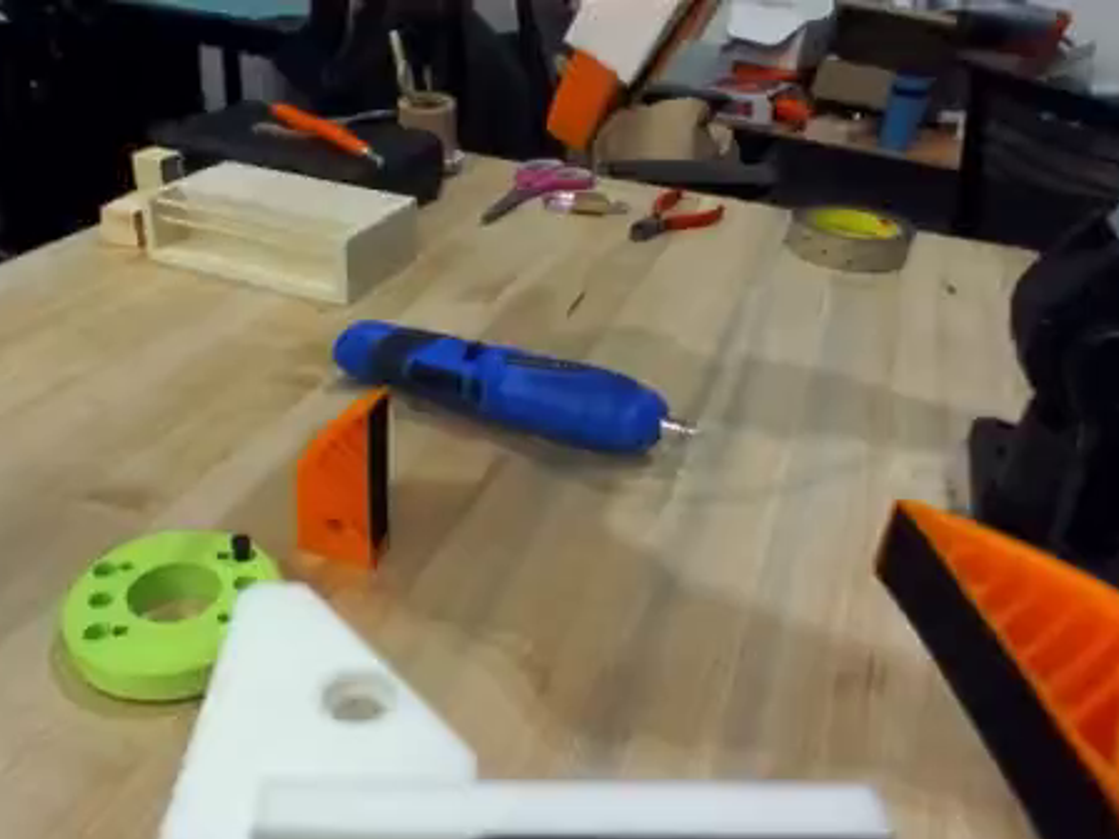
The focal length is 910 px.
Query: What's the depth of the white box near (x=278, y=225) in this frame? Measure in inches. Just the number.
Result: 26.8
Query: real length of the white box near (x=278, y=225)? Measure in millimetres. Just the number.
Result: 215
